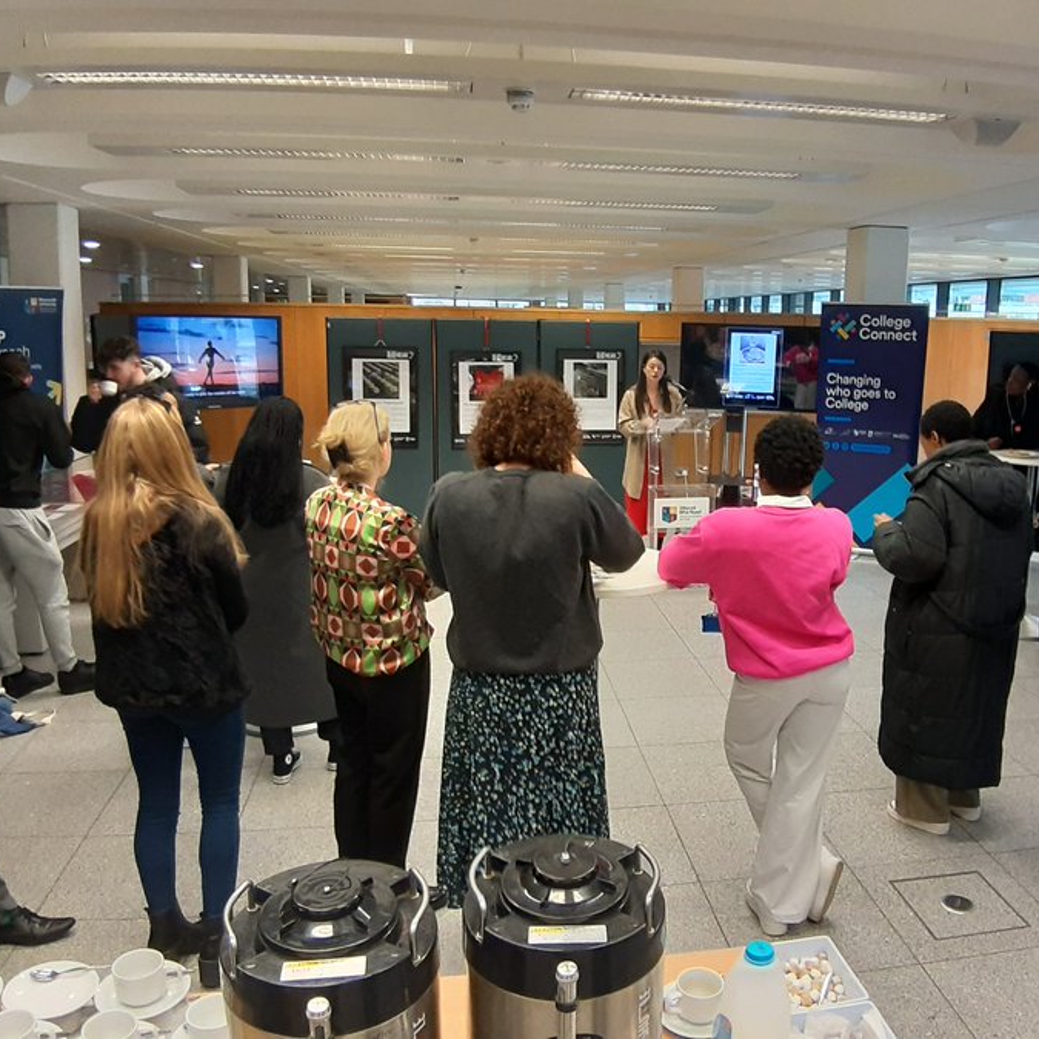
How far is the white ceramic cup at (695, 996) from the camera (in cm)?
162.3
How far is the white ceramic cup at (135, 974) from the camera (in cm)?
163.7
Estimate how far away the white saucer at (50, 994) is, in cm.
165.9
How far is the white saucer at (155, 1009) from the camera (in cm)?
166.8
